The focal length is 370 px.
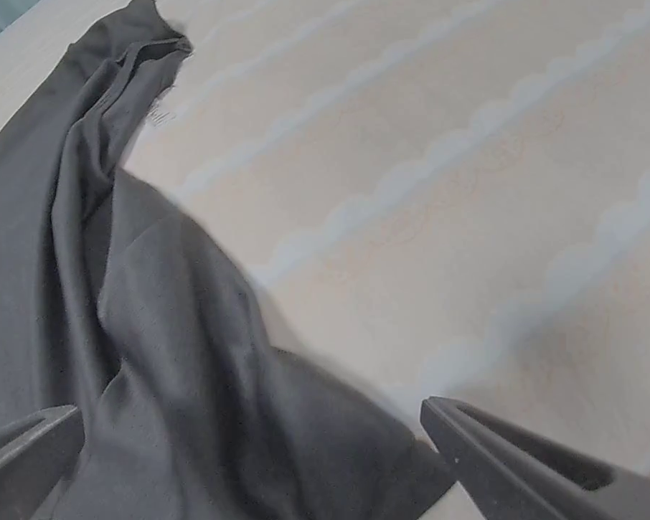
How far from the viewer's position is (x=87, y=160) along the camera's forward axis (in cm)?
22.6

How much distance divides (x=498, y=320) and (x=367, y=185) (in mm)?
80

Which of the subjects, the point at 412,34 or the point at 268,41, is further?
the point at 268,41

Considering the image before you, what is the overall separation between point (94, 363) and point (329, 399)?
11.2 cm

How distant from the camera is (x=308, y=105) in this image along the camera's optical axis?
20.4 cm

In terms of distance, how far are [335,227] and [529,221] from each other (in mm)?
80

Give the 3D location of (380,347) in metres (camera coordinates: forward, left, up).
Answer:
(0.139, -0.021, -0.032)

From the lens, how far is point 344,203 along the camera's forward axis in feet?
0.557

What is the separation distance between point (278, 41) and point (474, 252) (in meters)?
0.204

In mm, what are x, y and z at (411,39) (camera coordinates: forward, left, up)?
(207, -58, 132)

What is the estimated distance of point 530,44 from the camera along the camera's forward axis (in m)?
0.182

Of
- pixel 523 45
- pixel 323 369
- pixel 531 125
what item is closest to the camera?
pixel 323 369

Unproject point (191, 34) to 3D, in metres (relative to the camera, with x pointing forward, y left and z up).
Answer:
(0.284, 0.113, 0.204)

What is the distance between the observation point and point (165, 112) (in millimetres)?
239

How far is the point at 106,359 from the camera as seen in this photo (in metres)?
0.155

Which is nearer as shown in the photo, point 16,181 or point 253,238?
point 253,238

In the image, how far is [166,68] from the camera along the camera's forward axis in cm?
26.0

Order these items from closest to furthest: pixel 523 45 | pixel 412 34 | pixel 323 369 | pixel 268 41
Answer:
pixel 323 369
pixel 523 45
pixel 412 34
pixel 268 41

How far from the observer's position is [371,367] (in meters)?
0.137

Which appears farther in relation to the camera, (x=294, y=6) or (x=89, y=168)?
(x=294, y=6)

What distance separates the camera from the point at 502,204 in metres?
0.150

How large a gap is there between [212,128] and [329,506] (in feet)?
0.678

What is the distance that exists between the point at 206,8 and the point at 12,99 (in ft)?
1.096
